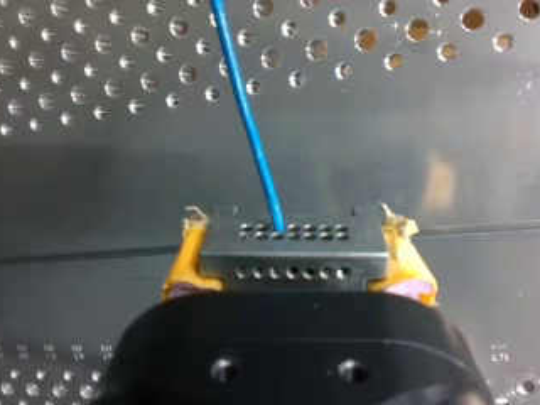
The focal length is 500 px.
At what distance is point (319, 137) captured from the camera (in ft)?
0.71

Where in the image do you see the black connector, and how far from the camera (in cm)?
[289, 248], 11.8 cm

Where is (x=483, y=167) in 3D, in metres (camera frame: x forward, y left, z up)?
(0.196, -0.084, 0.014)

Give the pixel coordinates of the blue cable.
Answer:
[248,110]

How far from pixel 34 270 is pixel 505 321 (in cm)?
24.1

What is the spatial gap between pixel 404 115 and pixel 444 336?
0.445ft

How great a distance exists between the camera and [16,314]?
0.30 metres

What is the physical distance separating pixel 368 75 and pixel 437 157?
43 millimetres

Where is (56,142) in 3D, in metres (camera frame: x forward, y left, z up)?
(0.261, 0.107, 0.030)

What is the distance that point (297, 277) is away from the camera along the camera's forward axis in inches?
4.67

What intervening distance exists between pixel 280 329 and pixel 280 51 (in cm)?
15.7

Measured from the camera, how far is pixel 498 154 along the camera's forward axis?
0.19 m

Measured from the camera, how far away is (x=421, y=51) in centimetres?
19.5

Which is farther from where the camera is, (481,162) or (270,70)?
(270,70)

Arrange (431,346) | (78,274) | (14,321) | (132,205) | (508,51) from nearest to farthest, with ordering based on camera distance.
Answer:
(431,346)
(508,51)
(132,205)
(78,274)
(14,321)

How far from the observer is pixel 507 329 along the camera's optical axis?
8.12 inches

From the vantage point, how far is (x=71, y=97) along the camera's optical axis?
0.25 m

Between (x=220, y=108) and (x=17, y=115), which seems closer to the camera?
(x=220, y=108)

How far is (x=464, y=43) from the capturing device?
0.19 meters
